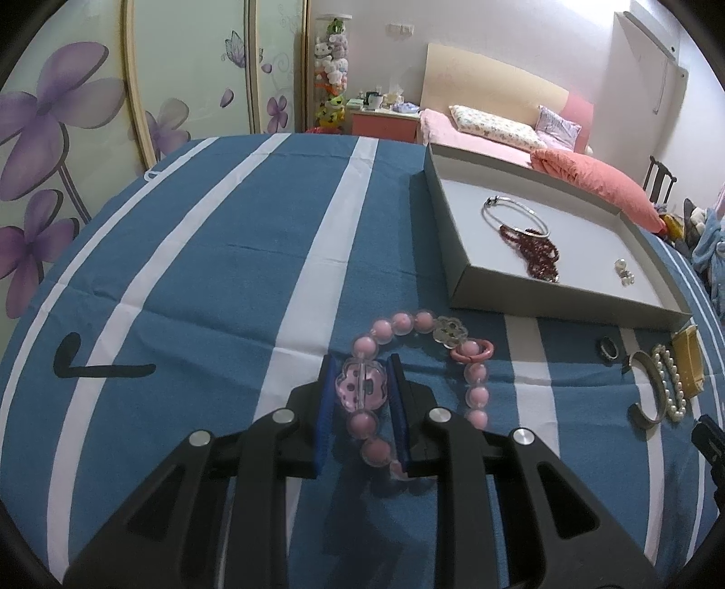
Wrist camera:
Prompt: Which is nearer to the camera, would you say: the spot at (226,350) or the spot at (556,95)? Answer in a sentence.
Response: From the camera's viewpoint, the closer of the spot at (226,350) and the spot at (556,95) is the spot at (226,350).

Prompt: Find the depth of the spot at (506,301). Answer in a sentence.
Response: The spot at (506,301) has a depth from the camera of 15.2 cm.

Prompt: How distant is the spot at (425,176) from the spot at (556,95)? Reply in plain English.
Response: Straight-line distance, the spot at (556,95) to the spot at (425,176): 227.8 cm.

